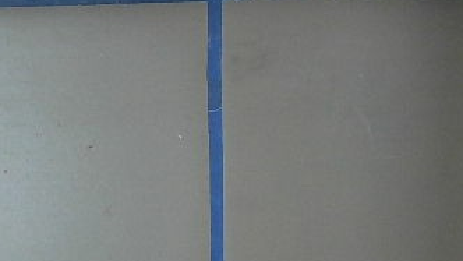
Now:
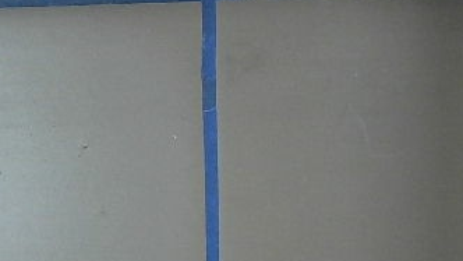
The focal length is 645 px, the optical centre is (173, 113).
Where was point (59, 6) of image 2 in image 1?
[65, 5]
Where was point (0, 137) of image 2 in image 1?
[6, 136]
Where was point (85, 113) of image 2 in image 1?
[91, 113]
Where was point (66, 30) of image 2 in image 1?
[72, 29]
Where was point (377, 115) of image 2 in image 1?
[382, 115]
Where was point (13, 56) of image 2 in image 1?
[19, 55]
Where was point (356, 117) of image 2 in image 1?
[361, 118]
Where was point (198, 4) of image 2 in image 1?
[204, 5]
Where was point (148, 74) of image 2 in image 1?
[153, 74]
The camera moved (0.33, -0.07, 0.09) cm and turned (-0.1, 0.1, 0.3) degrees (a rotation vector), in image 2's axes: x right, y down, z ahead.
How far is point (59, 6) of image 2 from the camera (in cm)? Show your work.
Same point in image 1: (65, 5)
Lens distortion: small
Without the rotation = (65, 5) rotated by (0.1, -0.1, -0.3) degrees = (63, 4)
Disparity in x = 63 - 59 = 4 px, too small to triangulate
Depth: about 46.9 cm
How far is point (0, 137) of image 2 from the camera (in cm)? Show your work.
Same point in image 1: (6, 136)
Lens distortion: small
Without the rotation = (6, 136) rotated by (0.1, -0.1, -0.3) degrees = (5, 136)
Disparity in x = 5 - 0 = 5 px, too small to triangulate
Depth: about 48.6 cm
